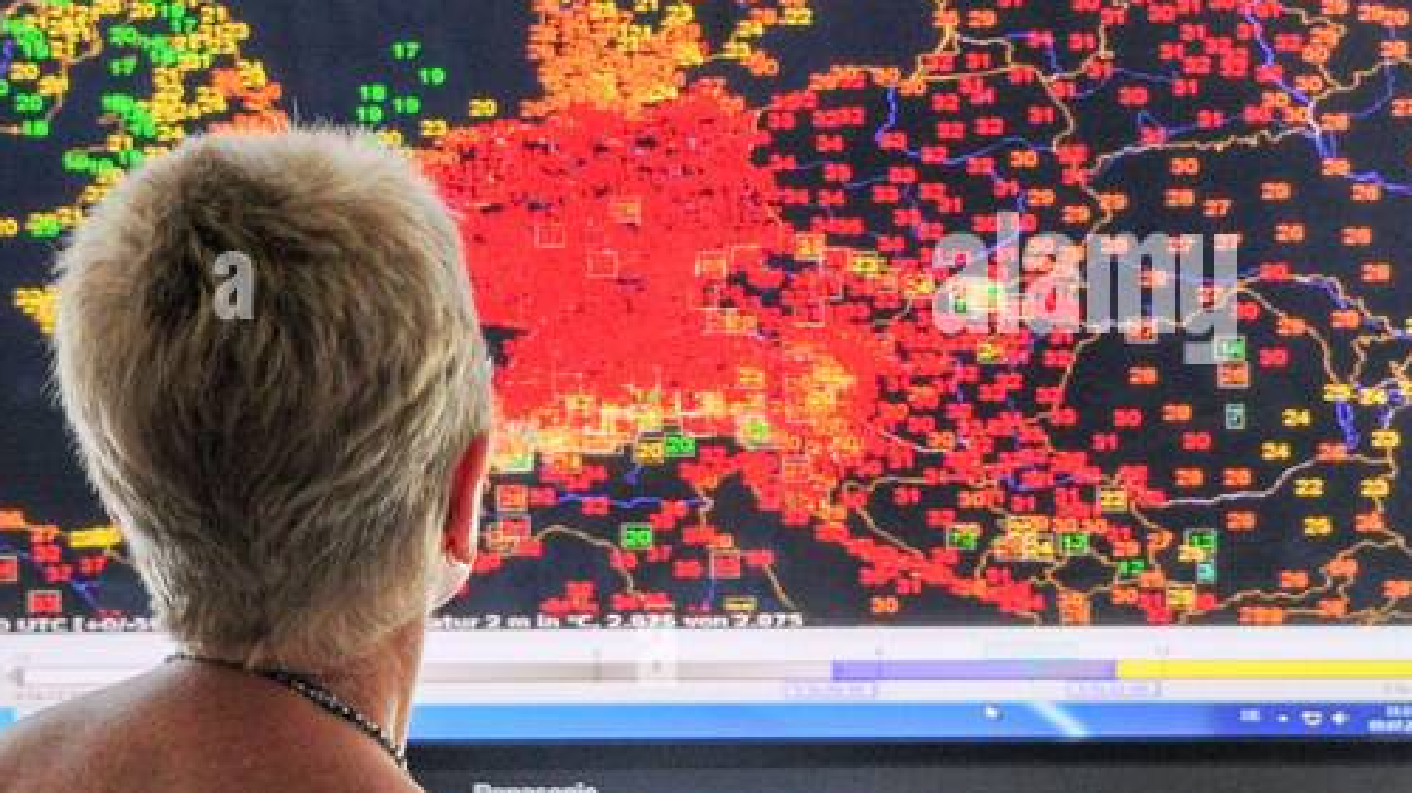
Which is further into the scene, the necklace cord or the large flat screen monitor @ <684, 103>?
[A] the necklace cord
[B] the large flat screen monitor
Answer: B
